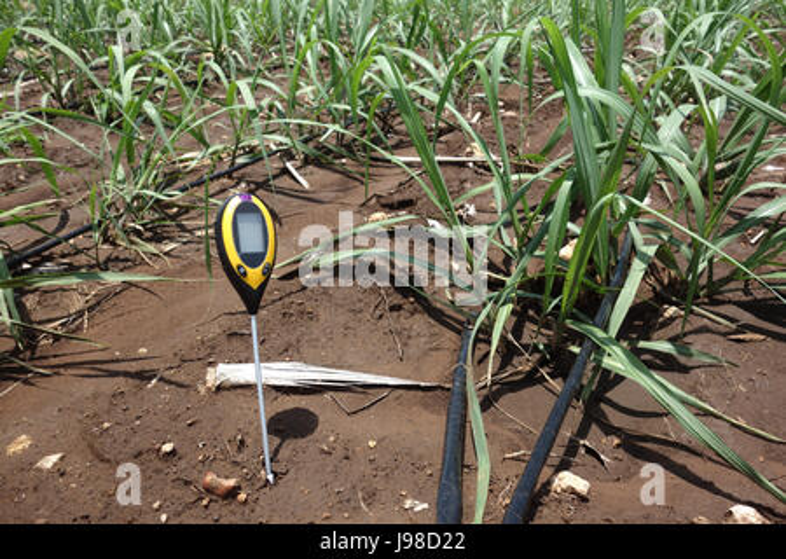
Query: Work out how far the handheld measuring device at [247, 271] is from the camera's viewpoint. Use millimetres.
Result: roughly 716 mm
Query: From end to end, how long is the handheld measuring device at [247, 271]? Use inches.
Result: roughly 11.9 in
